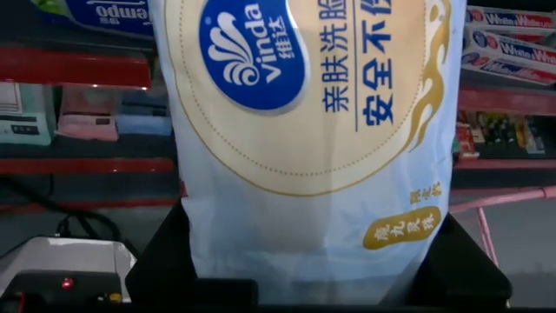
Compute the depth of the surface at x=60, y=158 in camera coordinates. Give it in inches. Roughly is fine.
around 24 inches

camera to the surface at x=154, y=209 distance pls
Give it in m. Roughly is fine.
around 1.06 metres

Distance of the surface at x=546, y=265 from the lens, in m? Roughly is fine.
around 1.54 metres

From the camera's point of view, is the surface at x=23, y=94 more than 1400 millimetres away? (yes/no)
no

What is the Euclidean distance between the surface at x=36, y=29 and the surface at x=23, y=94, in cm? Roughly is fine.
around 41 centimetres

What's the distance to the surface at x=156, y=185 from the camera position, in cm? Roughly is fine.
around 102 centimetres

